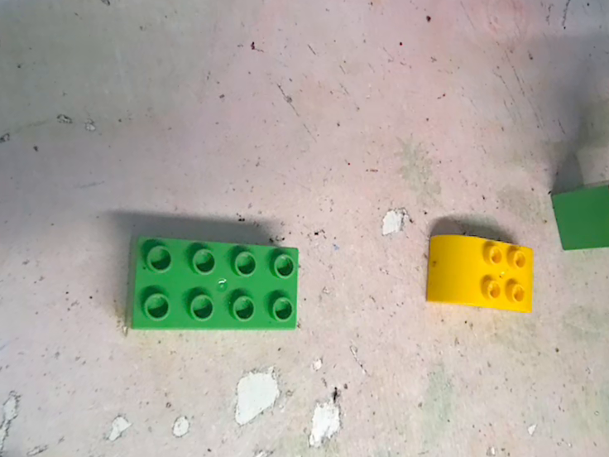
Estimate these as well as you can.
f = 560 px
End to end, the green brick at (203, 286) spans about 6.2 cm.
From where the picture was taken, the green brick at (203, 286) is about 21.0 cm away.
